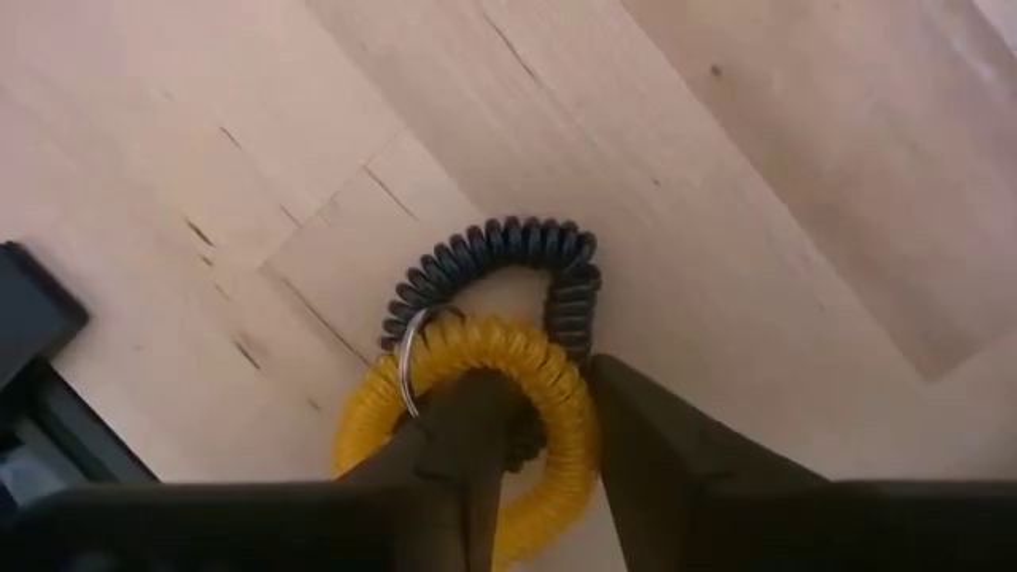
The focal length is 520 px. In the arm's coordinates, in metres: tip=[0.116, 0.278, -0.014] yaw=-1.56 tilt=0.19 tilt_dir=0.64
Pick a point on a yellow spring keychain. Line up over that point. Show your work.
Yellow spring keychain: pixel (541, 374)
Where the gripper would land: (553, 377)
Error right in the image ≈ -0.002 m
Error up in the image ≈ 0.005 m
Image right, in the arm's axes = (cos(yaw), sin(yaw)) = (cos(-1.56), sin(-1.56)) = (0.011, -1.000)
Image up, in the arm's axes = (-sin(yaw), cos(yaw)) = (1.000, 0.011)
Move = error right * image right + error up * image up = -0.002 * (0.011, -1.000) + 0.005 * (1.000, 0.011) = (0.005, 0.002) m
Target = tip + move = (0.116, 0.278) + (0.005, 0.002) = (0.121, 0.280) m
Length of the move = sqrt(0.005^2 + 0.002^2) = 0.005 m
Lined up to begin with (within 0.02 m)? 0.005 < 0.02, so yes
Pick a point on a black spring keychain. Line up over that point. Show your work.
Black spring keychain: pixel (494, 256)
Where the gripper would land: (553, 377)
Error right in the image ≈ -0.012 m
Error up in the image ≈ 0.025 m
Image right, in the arm's axes = (cos(yaw), sin(yaw)) = (cos(-1.56), sin(-1.56)) = (0.011, -1.000)
Image up, in the arm's axes = (-sin(yaw), cos(yaw)) = (1.000, 0.011)
Move = error right * image right + error up * image up = -0.012 * (0.011, -1.000) + 0.025 * (1.000, 0.011) = (0.025, 0.012) m
Target = tip + move = (0.116, 0.278) + (0.025, 0.012) = (0.141, 0.290) m
Length of the move = sqrt(0.025^2 + 0.012^2) = 0.028 m
Lined up to begin with (within 0.02 m)? 0.028 >= 0.02, so no
